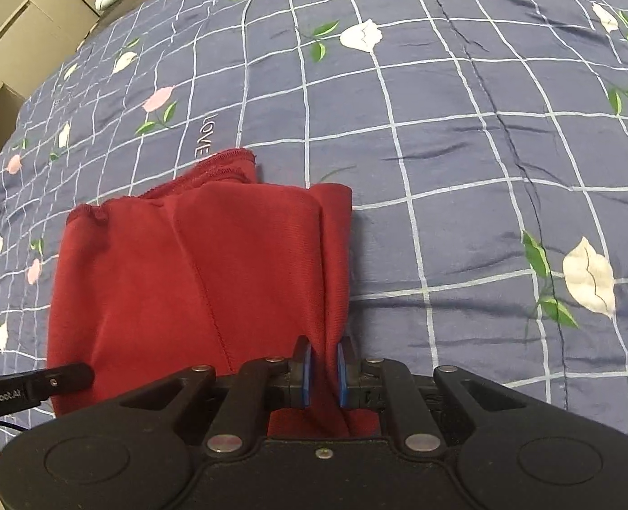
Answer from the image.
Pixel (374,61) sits 26.7 centimetres from the camera.
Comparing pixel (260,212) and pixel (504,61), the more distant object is pixel (504,61).
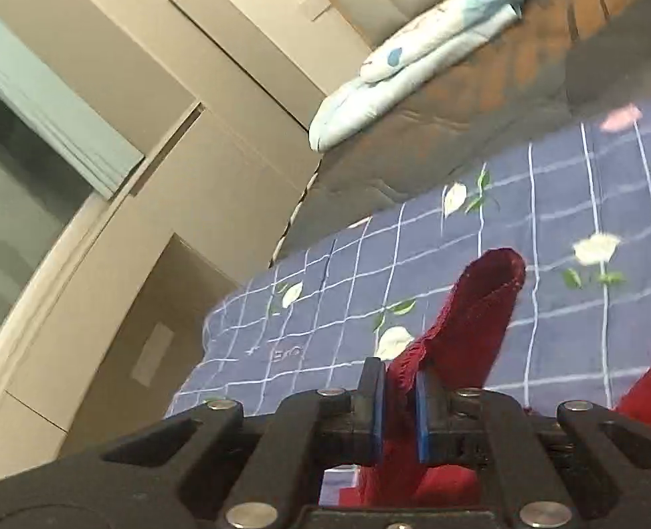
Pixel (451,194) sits 63.0 centimetres from the camera.
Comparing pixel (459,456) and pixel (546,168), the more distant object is pixel (546,168).
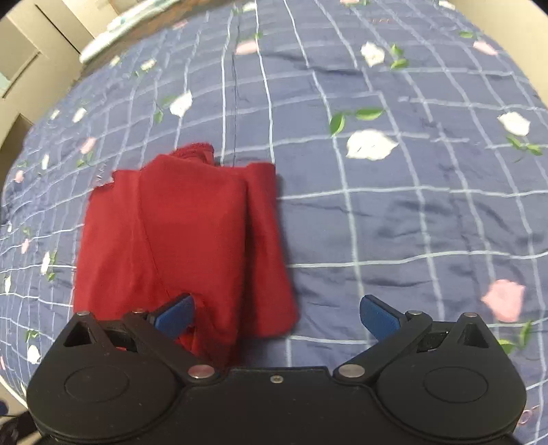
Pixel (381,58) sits 27.4 centimetres from the camera.
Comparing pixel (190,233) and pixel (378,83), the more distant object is pixel (378,83).
